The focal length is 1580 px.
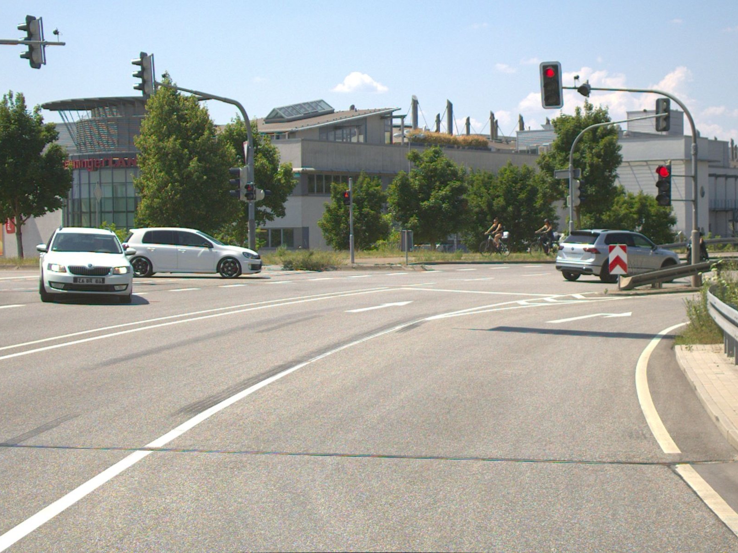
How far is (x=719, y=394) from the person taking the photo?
15237 mm

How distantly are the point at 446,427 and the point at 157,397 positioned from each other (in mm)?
3269

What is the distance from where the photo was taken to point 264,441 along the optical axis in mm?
12159

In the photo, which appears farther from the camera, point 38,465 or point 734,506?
point 38,465

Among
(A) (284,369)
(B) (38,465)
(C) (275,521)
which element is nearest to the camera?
(C) (275,521)

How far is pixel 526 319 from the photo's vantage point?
99.2 feet

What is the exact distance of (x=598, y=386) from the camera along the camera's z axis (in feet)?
55.3

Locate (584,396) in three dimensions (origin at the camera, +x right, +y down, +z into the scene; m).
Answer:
(2.13, 1.18, 15.69)

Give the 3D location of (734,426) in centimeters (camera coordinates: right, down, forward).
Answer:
(294, 120, 1276)

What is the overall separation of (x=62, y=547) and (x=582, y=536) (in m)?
2.75

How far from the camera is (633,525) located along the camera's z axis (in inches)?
347

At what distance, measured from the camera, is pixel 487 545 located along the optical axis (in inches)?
321

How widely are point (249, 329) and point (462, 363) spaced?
6.25 metres

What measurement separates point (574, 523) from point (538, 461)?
241 centimetres

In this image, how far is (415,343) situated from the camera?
2328 centimetres

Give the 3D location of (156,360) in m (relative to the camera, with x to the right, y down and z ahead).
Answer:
(-2.57, 1.01, 19.10)

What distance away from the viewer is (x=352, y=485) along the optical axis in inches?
395

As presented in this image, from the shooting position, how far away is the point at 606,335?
87.6ft

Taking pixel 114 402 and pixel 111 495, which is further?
pixel 114 402

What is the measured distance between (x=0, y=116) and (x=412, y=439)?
66509 mm

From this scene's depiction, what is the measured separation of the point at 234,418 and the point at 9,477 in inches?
144

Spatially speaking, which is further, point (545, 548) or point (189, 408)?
point (189, 408)

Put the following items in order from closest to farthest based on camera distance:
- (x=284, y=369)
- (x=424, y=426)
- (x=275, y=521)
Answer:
1. (x=275, y=521)
2. (x=424, y=426)
3. (x=284, y=369)
